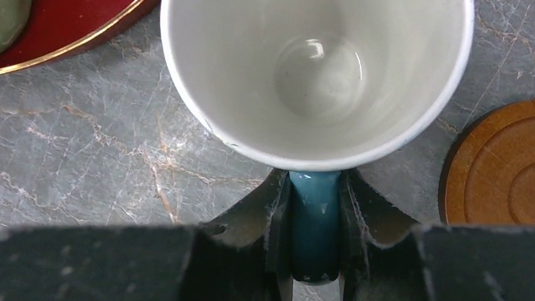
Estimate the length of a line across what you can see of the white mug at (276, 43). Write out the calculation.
Actual size ~ 7.8 cm
Opposite edges: (163, 43), (470, 43)
Size in pixels = 470 - 163 = 307 px
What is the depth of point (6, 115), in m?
0.210
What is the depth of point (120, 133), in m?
0.208
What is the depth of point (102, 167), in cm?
20.7
